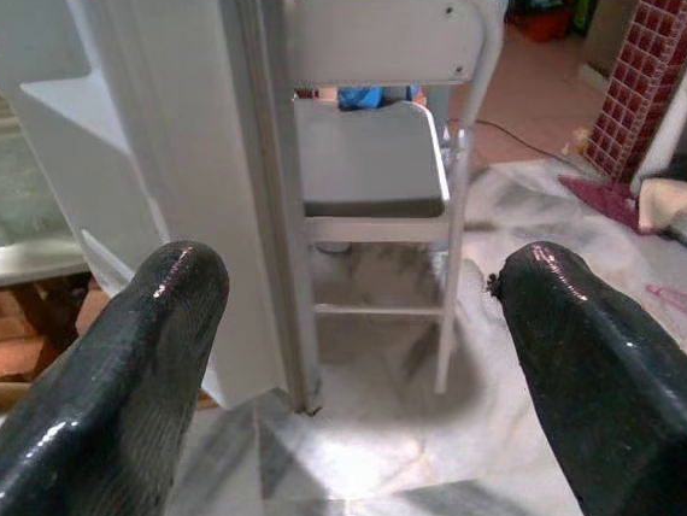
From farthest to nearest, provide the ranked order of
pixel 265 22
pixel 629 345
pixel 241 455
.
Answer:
pixel 241 455 > pixel 265 22 > pixel 629 345

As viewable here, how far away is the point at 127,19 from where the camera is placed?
31.8 centimetres

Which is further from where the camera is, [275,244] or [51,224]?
[51,224]

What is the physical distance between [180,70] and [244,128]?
2.71 inches

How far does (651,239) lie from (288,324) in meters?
1.100

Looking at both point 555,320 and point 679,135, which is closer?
point 555,320

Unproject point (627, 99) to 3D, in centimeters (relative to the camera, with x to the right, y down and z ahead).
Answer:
(78.6, -44.0, 134.8)

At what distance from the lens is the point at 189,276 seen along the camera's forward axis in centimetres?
8.4

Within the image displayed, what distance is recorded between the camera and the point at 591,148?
1525 millimetres

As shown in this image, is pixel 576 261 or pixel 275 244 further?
pixel 275 244

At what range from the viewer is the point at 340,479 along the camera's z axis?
846mm

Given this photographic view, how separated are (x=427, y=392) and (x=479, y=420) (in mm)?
106

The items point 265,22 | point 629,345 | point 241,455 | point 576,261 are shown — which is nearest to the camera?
point 629,345

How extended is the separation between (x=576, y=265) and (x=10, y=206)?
107.6cm

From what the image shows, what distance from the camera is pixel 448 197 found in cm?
76.7

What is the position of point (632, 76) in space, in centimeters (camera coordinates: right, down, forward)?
(78.1, -49.2, 131.6)

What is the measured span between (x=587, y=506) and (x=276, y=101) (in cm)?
38.4

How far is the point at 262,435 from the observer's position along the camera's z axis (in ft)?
2.982

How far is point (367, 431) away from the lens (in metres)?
0.907

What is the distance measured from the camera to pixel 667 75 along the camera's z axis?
1.221m

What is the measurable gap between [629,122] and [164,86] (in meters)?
1.380

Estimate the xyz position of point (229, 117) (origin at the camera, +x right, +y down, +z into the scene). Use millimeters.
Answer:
(-93, -114, 392)

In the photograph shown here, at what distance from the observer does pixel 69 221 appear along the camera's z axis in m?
0.731
